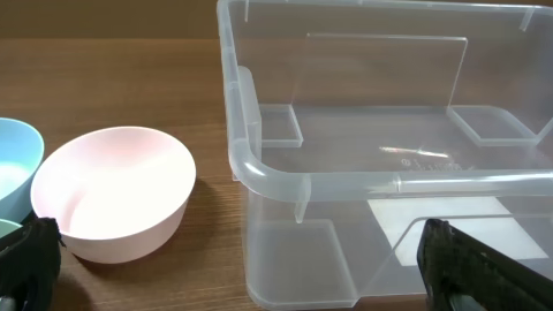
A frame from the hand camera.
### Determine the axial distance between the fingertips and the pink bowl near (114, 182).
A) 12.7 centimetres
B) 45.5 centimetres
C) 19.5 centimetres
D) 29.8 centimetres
C

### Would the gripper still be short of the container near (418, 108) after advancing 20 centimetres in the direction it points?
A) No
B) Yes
B

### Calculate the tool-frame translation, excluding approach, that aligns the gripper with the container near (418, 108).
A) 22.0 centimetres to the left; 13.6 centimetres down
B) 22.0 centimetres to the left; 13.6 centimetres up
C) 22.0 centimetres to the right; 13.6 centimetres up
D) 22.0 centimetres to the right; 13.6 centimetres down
D

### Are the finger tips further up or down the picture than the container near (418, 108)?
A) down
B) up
A

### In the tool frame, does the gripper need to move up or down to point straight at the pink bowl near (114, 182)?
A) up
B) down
B

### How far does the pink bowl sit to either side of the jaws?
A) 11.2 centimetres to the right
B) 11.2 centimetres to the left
B

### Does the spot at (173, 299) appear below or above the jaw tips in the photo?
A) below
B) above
A

